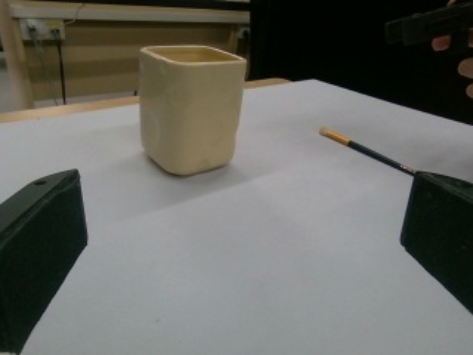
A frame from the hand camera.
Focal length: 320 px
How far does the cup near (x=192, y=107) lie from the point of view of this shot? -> 28.1 cm
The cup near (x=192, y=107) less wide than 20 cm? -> Yes
